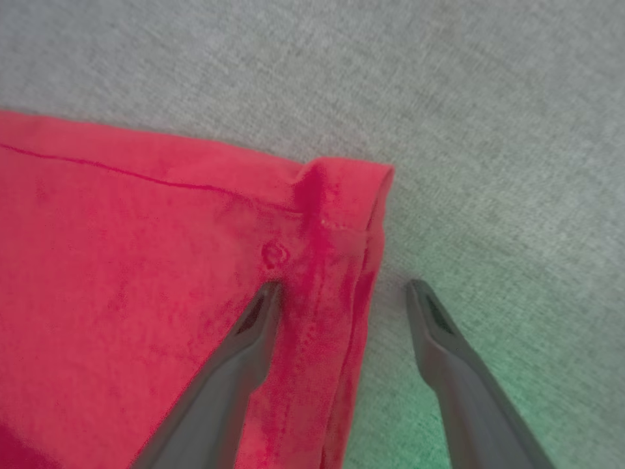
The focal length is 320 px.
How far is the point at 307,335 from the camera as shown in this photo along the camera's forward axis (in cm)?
9.9

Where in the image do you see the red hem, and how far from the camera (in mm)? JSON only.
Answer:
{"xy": [369, 196], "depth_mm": 96}

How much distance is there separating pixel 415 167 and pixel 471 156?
1.9 centimetres

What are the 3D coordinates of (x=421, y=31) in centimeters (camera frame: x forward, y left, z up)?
(10.2, -3.6, 6.7)

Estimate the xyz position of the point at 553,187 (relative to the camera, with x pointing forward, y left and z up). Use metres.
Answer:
(0.097, -0.078, 0.015)

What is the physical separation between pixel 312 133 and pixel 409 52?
4.2 cm

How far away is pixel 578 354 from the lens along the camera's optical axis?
9.6cm

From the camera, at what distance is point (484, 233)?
10.0cm

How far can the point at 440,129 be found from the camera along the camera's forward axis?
0.10 m

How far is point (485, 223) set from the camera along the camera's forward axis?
10.0 cm

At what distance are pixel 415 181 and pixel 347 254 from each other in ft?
0.11

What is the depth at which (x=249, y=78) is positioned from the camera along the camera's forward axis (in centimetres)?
10.9

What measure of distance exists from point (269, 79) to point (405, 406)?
0.386ft

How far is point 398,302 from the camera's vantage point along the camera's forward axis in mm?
102

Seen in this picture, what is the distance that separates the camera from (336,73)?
10.5 cm
